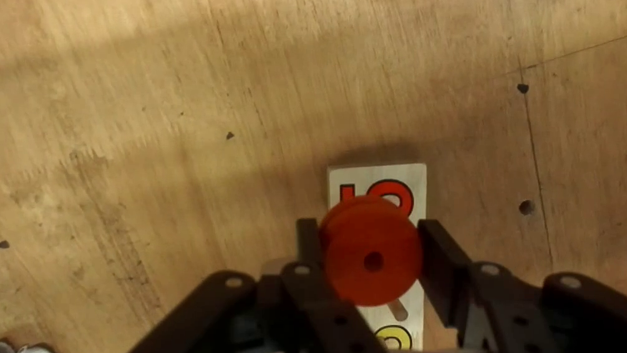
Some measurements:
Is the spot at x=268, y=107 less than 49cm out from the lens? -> yes
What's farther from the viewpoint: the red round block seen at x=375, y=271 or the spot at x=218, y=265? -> the spot at x=218, y=265
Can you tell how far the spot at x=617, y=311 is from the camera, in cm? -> about 11.0cm
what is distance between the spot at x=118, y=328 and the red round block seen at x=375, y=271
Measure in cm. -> about 18.6cm
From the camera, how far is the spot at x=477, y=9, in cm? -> about 24.7cm
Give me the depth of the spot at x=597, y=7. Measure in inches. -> about 10.0in
